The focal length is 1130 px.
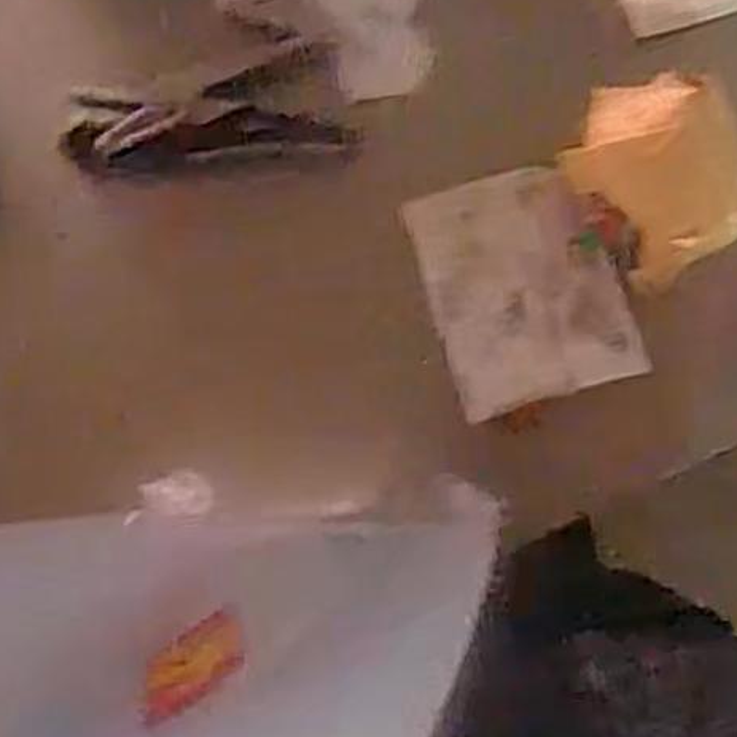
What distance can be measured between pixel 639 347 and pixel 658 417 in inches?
1.62

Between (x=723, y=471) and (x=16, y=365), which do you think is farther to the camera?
(x=16, y=365)

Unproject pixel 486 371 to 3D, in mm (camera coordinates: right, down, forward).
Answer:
(68, 2, 648)

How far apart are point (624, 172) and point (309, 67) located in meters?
0.195

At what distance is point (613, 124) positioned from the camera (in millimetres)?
625

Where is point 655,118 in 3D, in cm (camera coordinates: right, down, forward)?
(15.8, -13.8, 61.9)

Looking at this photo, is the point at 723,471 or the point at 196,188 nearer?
the point at 723,471

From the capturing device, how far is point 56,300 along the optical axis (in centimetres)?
67.5

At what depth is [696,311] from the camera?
24.58 inches

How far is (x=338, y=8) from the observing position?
26.37 inches

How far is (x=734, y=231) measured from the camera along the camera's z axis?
61.5 centimetres

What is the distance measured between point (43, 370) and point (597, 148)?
34.7cm

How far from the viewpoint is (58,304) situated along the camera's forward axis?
676 millimetres

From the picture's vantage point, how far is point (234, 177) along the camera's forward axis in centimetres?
67.6

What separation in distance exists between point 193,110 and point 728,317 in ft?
1.068

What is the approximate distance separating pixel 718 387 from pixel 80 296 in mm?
373

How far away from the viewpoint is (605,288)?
63.5 centimetres

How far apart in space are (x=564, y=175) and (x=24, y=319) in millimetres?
326

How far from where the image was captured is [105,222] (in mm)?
670

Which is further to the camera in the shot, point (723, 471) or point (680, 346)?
point (680, 346)

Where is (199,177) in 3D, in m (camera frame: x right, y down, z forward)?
(-0.099, -0.113, 0.670)
